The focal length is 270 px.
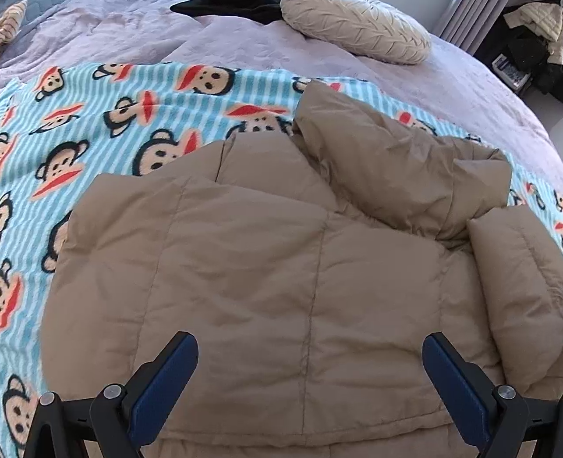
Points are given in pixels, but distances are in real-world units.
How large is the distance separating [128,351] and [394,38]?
0.613 meters

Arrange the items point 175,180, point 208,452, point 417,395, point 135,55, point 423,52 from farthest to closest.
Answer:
point 423,52
point 135,55
point 175,180
point 417,395
point 208,452

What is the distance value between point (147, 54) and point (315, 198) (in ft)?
1.371

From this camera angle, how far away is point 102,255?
0.516 ft

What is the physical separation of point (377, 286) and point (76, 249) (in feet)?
0.708

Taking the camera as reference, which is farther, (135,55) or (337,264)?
(135,55)

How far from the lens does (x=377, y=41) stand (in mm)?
415

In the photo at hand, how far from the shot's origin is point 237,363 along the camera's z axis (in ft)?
0.452

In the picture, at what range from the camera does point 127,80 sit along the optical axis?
0.924 feet

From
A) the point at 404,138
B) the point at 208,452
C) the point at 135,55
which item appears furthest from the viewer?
the point at 135,55

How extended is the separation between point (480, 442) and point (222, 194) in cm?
18.9

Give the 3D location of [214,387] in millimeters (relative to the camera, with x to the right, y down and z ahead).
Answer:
(-40, 87, 130)

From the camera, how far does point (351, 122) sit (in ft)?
0.672

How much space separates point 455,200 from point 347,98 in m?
0.136

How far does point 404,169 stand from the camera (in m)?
0.198

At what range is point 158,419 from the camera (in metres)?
0.065

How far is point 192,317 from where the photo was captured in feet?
0.476

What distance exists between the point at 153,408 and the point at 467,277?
23.6cm

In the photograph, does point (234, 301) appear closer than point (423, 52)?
Yes

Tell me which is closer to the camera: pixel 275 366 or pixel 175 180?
pixel 275 366

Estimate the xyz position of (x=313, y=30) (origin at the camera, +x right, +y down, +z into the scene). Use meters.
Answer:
(0.051, -0.413, 0.445)

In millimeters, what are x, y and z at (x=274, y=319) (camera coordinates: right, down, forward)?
(-4, 53, 152)

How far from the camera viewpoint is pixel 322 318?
0.155 meters
